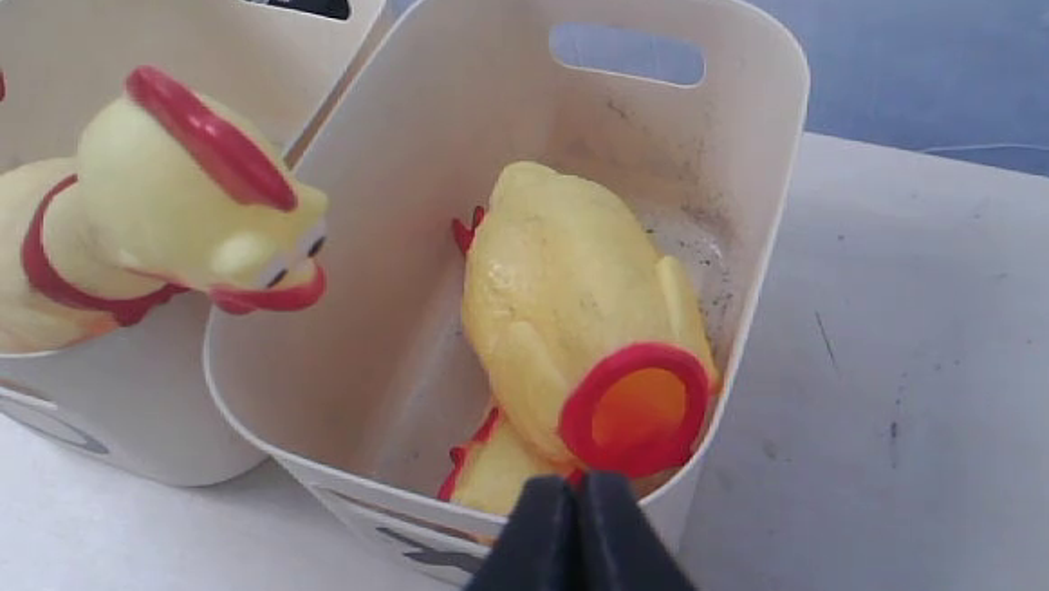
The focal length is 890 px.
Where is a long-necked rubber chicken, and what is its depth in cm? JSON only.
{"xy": [584, 320], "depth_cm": 29.0}
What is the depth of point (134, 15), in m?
0.460
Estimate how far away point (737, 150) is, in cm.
42.0
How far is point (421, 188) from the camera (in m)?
0.422
